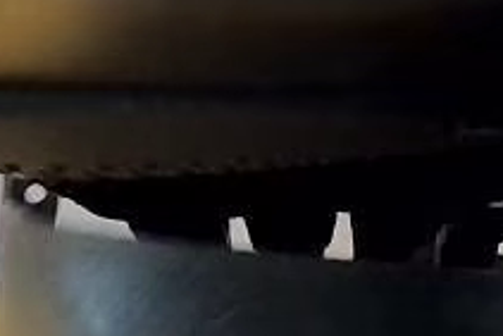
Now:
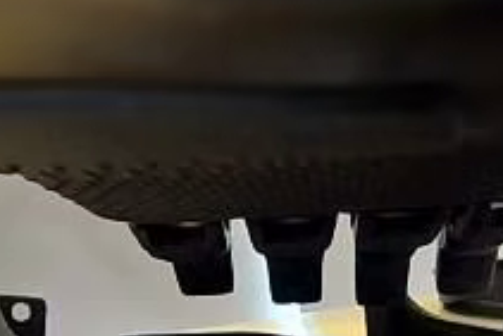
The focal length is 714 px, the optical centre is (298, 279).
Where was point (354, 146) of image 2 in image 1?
on the gripper
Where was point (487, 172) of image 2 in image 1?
on the gripper
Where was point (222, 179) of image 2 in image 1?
on the gripper
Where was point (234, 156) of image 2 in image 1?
on the gripper
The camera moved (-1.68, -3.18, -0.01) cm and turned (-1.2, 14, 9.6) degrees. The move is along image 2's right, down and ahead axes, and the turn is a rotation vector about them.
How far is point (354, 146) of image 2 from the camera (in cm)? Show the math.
Same point in image 1: it moves with the camera, so can't triangulate
Depth ~ 7.2 cm
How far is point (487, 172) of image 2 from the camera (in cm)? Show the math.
Same point in image 1: it moves with the camera, so can't triangulate
Depth ~ 8.6 cm
